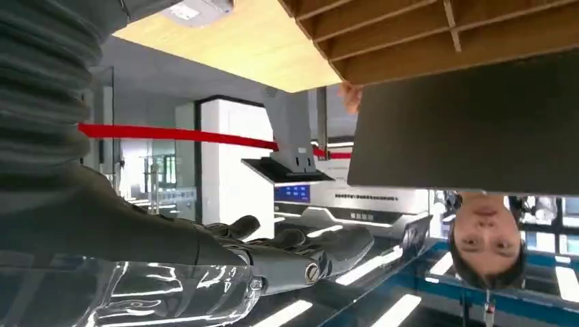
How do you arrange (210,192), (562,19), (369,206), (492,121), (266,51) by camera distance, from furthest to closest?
(369,206)
(210,192)
(266,51)
(492,121)
(562,19)

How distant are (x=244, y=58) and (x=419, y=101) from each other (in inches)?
15.00

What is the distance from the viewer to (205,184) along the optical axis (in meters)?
3.92

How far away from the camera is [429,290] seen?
4277mm

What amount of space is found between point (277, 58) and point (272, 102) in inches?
44.58

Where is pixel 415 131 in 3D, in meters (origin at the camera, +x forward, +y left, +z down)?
(0.302, -0.129, -0.036)

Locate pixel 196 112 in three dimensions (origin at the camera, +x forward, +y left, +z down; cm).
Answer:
(401.9, 126.9, -73.5)

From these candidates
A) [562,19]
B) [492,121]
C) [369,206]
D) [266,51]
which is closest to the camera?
[562,19]

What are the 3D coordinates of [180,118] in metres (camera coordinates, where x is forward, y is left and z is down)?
(4.194, 1.559, -0.671)

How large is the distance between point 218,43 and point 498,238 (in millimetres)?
760

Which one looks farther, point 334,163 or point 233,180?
point 334,163

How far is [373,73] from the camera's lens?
267mm

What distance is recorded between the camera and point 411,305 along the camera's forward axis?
3476 millimetres

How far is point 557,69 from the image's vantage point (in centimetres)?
24.7

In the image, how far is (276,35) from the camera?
1.593 ft

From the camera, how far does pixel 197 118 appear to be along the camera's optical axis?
4.02 m

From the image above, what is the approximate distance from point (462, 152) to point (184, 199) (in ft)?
13.35

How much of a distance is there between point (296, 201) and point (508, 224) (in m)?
8.69

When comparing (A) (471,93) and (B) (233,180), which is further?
(B) (233,180)

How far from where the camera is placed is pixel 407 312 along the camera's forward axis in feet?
10.86

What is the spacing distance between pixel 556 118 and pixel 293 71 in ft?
1.65

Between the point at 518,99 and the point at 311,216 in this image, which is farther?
the point at 311,216

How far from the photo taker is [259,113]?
4316mm
